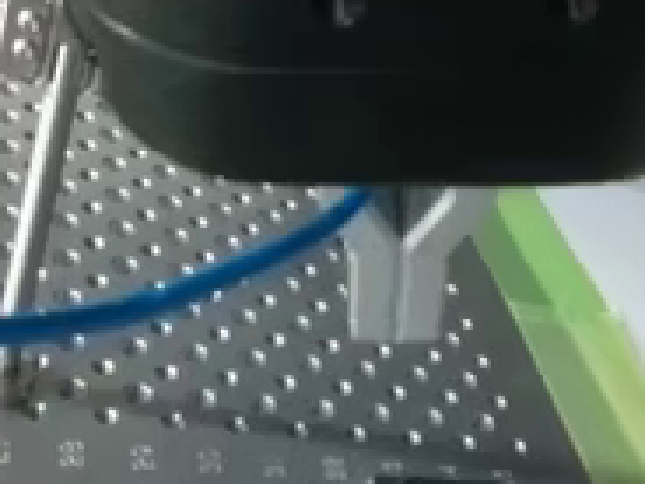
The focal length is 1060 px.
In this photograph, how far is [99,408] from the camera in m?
0.311

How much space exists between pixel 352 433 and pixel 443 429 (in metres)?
0.033

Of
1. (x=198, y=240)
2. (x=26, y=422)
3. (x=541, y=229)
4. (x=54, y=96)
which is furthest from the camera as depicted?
(x=541, y=229)

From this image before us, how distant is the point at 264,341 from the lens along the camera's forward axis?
1.174ft

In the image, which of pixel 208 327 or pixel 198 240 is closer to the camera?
pixel 208 327

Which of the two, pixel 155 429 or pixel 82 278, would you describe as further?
pixel 82 278

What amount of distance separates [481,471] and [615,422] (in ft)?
0.229

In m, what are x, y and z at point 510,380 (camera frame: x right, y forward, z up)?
(0.068, 0.387, -0.050)

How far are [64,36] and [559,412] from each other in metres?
0.228

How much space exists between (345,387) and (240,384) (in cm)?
3.8

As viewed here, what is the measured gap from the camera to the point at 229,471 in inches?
12.15

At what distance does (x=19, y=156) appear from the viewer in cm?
39.4

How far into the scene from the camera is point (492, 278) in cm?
43.5

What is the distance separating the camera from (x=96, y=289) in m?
0.351

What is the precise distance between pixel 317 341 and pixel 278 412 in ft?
0.130

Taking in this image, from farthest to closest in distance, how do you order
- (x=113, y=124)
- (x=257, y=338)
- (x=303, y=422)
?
(x=113, y=124), (x=257, y=338), (x=303, y=422)

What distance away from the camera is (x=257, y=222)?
410 mm

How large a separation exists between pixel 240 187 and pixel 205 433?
134 millimetres

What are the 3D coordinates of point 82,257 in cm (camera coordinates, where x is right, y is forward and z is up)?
(-8.1, 36.0, -0.5)

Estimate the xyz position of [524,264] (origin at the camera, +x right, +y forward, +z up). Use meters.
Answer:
(0.085, 0.451, -0.010)

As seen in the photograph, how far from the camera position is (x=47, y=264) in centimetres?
35.3

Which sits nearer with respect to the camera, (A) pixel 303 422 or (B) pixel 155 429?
(B) pixel 155 429

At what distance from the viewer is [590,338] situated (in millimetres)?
424
